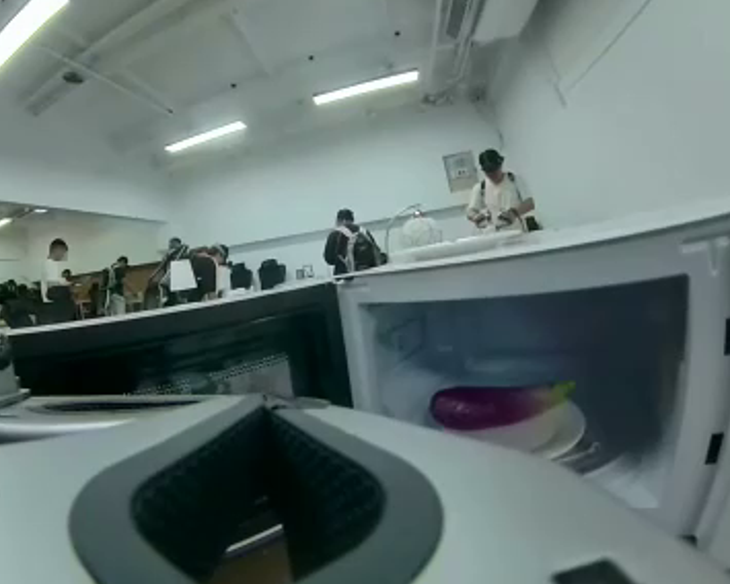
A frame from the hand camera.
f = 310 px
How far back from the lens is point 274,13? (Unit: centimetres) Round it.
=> 215 centimetres
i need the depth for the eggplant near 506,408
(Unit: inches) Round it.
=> 13 inches
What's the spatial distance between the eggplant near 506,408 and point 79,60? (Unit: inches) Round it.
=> 154 inches
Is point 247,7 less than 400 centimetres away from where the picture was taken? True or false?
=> true
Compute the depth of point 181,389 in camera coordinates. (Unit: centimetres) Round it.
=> 22 centimetres
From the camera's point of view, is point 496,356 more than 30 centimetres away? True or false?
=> true
